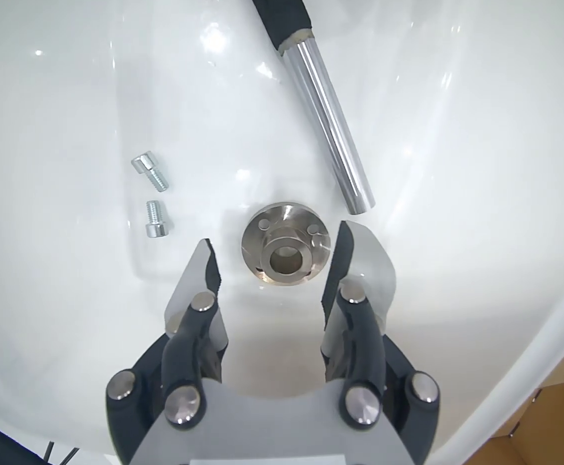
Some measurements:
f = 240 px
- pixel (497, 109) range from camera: 5.0 in
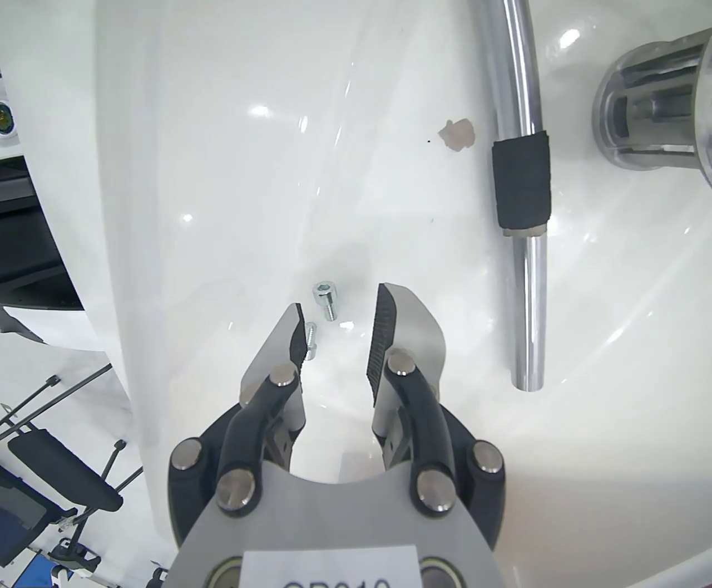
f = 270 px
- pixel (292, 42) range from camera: 4.1 in
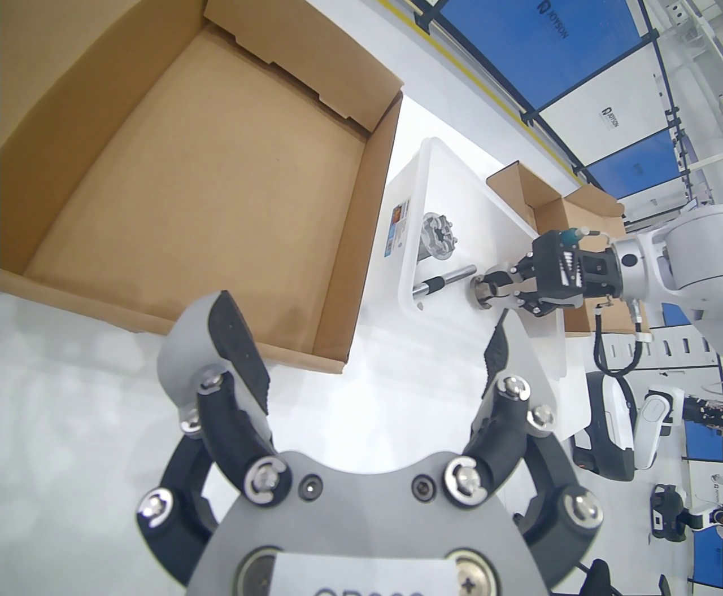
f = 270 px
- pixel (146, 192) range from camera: 8.5 in
